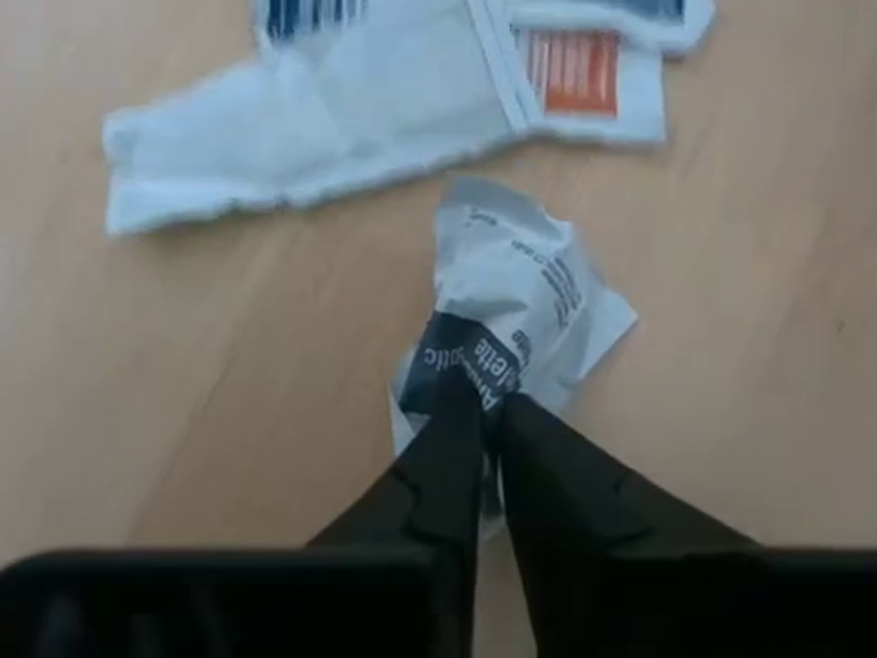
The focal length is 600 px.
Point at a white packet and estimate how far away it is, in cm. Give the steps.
Position in the image: (384, 99)
Endpoints: (110, 189), (514, 55)
Apparent span = √((514 − 110)² + (189 − 55)²) = 426 px
Real span ≈ 8.6 cm
Depth = focal length × real span ÷ apparent span = 600 × 8.6 ÷ 426 = 12.1 cm
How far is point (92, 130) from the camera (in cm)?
12.2
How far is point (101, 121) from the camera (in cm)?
12.3
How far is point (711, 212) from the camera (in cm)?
11.5
